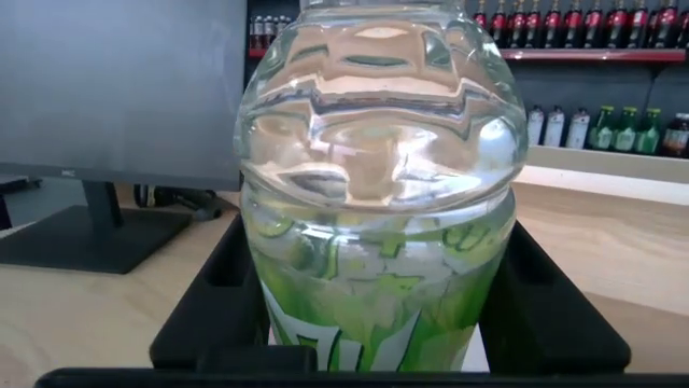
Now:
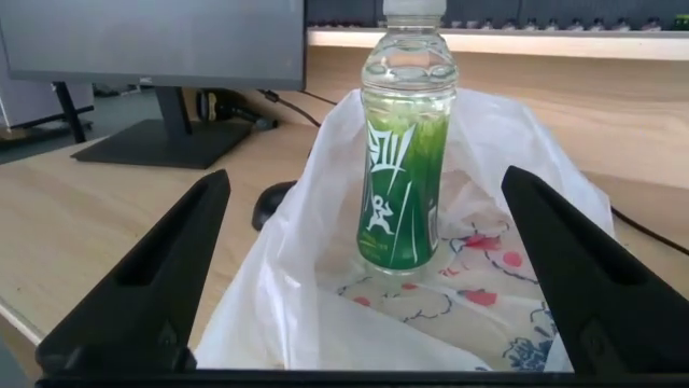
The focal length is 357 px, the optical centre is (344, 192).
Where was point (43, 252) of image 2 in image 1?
out of view
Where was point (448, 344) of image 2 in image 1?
out of view
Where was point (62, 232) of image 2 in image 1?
out of view
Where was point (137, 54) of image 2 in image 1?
[62, 146]
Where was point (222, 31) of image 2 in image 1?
[156, 128]
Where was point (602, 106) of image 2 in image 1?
[539, 215]
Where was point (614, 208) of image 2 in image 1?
hidden
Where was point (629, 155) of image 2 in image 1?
[570, 265]
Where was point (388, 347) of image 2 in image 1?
out of view
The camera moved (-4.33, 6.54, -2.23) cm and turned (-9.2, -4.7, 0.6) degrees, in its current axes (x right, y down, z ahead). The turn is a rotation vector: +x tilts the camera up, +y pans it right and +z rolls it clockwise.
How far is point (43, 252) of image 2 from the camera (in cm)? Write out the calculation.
In image 1: out of view, so can't triangulate
Depth by eye ≈ 35.9 cm
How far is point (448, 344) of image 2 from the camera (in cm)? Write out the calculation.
In image 1: out of view, so can't triangulate
Depth by eye ≈ 24.3 cm
